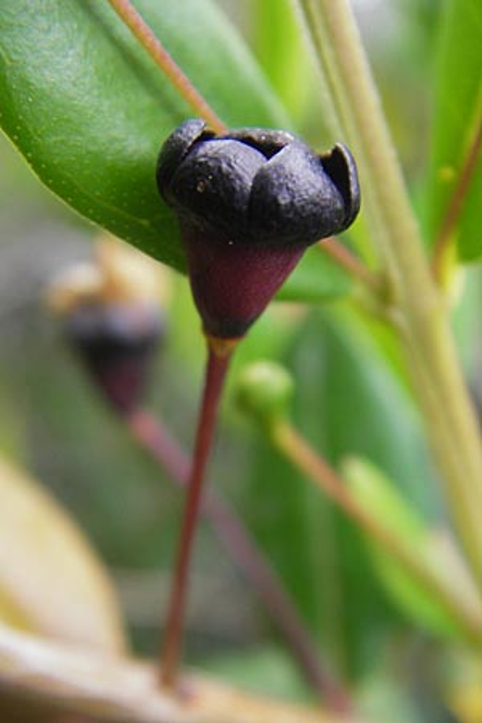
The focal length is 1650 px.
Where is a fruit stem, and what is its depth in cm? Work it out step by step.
Pixel: (193, 511)
Edge pixels: (164, 685), (219, 347)
Apparent size = √((219 − 164)² + (685 − 347)²) = 342 px
True size ≈ 1.5 cm
Distance = focal length × true size ÷ apparent size = 1650 × 1.5 ÷ 342 = 7.2 cm
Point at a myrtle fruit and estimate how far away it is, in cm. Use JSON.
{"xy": [249, 212], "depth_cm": 5.6}
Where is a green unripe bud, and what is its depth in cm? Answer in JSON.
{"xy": [265, 391], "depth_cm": 7.7}
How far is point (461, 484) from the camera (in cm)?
7.4
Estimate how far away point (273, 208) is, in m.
0.06
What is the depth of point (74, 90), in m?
0.06
